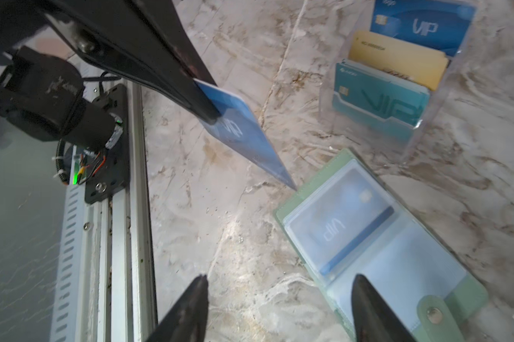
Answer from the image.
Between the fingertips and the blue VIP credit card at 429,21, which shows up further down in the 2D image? the fingertips
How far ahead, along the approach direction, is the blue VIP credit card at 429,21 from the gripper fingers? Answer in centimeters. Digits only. 19.6
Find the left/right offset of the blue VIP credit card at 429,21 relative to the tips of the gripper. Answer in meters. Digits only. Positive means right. 0.141
